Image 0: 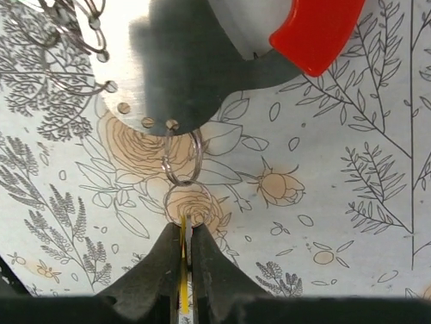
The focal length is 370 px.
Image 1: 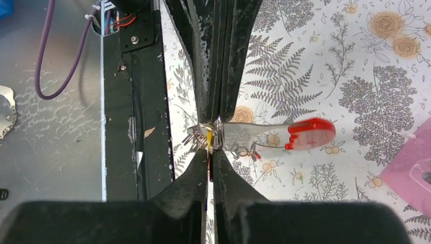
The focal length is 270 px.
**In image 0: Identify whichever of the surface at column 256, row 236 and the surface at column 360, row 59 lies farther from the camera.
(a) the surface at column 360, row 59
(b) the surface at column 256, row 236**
b

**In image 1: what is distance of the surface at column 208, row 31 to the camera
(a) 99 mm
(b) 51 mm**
a

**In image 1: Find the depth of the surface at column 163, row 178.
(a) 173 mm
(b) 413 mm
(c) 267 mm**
b

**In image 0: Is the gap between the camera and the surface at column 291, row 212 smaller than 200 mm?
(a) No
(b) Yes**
b

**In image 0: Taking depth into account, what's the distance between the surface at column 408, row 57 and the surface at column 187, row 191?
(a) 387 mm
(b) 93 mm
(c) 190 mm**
b

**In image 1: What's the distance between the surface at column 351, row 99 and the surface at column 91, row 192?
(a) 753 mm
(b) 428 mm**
b

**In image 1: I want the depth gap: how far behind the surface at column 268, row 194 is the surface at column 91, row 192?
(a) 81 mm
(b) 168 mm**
a

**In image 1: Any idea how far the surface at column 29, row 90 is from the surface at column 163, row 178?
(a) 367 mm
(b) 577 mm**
a

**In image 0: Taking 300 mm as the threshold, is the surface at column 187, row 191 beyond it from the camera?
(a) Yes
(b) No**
b

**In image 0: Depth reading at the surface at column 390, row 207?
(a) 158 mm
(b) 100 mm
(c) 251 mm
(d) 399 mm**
a

